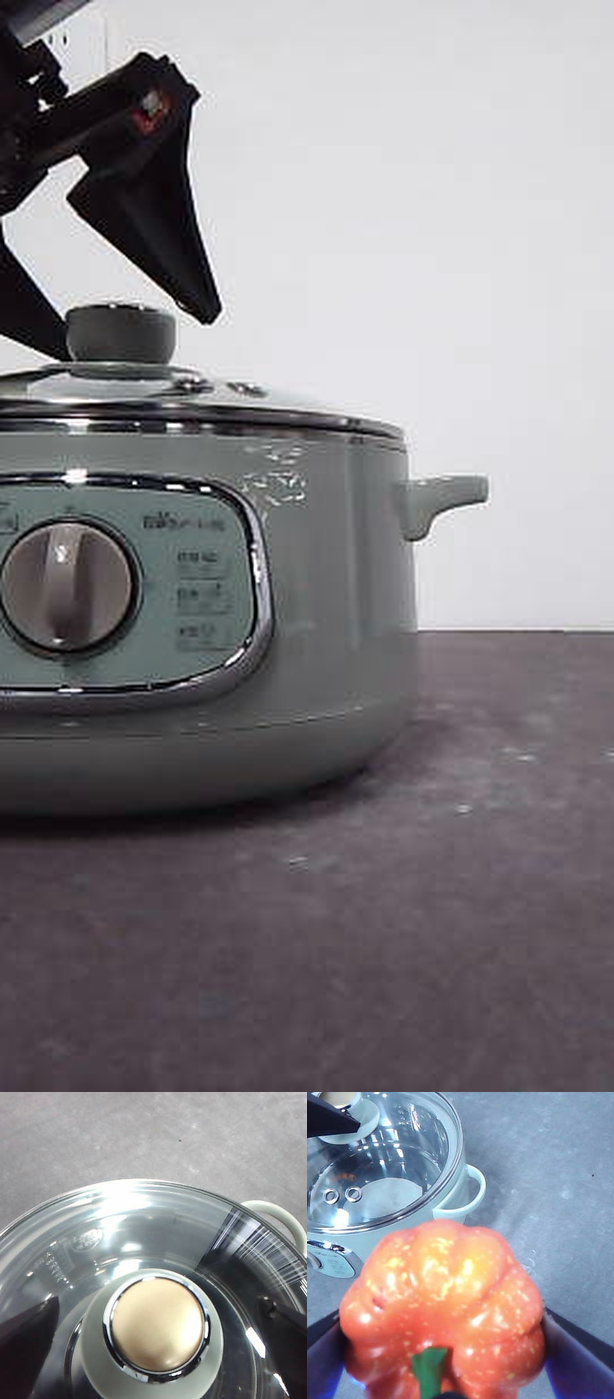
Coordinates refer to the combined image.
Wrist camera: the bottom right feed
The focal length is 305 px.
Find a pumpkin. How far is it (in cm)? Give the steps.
Position in the image: (446, 1296)
Edges: (340, 1318), (541, 1318)
Apparent span = 541 - 340 = 201 px
Real span ≈ 6.5 cm
Distance from the camera = focal length * real span / apparent span = 305 * 6.5 / 201 = 9.9 cm
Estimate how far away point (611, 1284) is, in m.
0.389
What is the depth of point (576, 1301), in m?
0.382
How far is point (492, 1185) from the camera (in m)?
0.480
